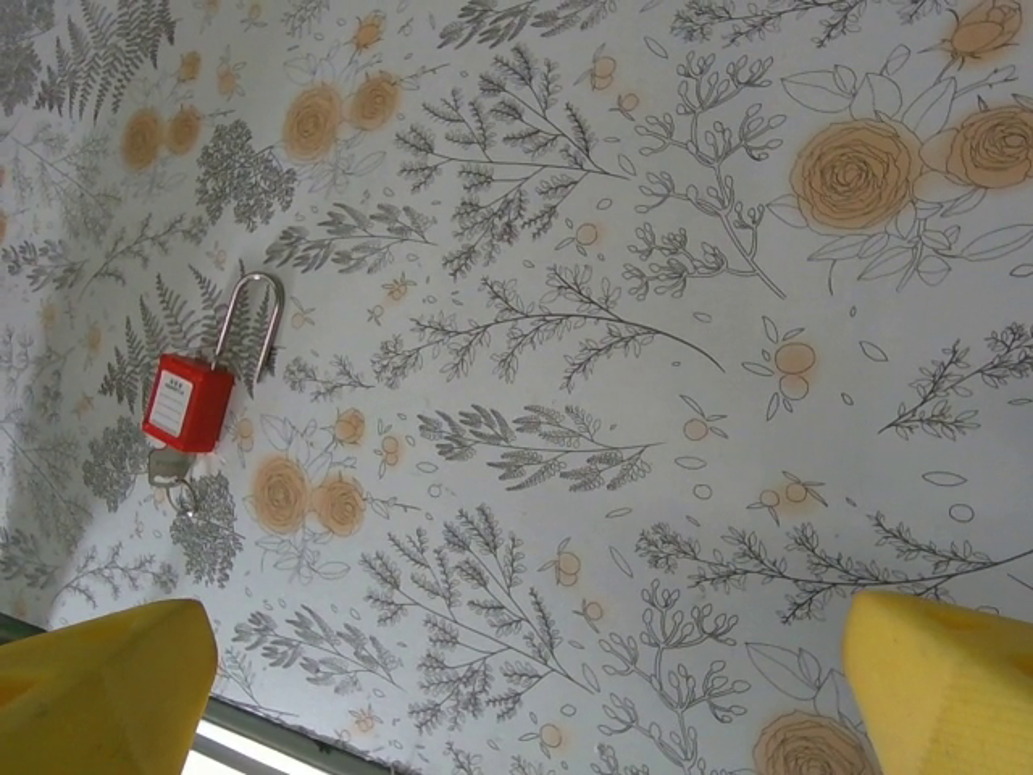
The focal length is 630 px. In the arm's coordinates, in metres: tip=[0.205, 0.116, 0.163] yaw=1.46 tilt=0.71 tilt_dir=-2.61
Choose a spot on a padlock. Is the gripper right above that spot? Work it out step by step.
Padlock: at (191, 388)
Spot straight below the gripper: (715, 523)
Gap right in the picture ≈ -0.259 m
Gap up in the picture ≈ 0.064 m
Picture right, in the arm's axes = (cos(yaw), sin(yaw)) = (cos(1.46), sin(1.46)) = (0.111, 0.994)
Picture up, in the arm's axes = (-sin(yaw), cos(yaw)) = (-0.994, 0.111)
Move = gap right × picture right + gap up × picture up = -0.259 × (0.111, 0.994) + 0.064 × (-0.994, 0.111) = (-0.092, -0.250) m
Goal = tip + move = (0.205, 0.116) + (-0.092, -0.250) = (0.113, -0.134) m
Length of the move = √((-0.092)² + (-0.250)²) = 0.266 m
Lined up (within 0.02 m)? 0.266 ≥ 0.02, so no
